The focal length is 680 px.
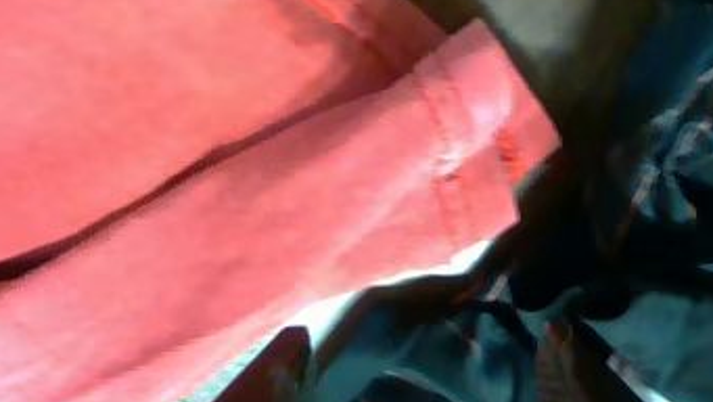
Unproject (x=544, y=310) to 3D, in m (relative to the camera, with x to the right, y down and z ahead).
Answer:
(0.053, 0.030, 0.189)

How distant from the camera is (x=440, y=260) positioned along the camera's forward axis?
7.13 inches

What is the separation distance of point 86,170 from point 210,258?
0.037 metres

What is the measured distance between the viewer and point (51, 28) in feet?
0.503

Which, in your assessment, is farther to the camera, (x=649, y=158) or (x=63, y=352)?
(x=63, y=352)

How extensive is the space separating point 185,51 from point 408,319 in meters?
0.103

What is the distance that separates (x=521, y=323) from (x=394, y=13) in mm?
102

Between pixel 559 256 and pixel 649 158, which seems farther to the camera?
pixel 559 256

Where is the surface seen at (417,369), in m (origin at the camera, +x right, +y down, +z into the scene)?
(0.019, 0.050, 0.208)

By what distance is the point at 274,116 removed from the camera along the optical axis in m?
0.166

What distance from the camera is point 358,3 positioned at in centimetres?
15.7

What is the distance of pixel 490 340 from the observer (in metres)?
0.208

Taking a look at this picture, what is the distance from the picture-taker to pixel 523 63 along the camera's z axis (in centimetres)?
18.0

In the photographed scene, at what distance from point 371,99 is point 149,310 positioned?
77 mm

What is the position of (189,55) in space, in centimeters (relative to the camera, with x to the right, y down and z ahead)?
(-3.8, -3.4, 15.8)

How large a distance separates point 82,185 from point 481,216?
0.099 m

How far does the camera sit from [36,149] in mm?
166

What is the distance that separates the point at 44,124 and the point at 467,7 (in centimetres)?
10.6

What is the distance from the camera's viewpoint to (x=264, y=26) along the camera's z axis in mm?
156

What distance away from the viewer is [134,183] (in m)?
0.172

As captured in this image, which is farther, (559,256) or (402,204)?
(559,256)
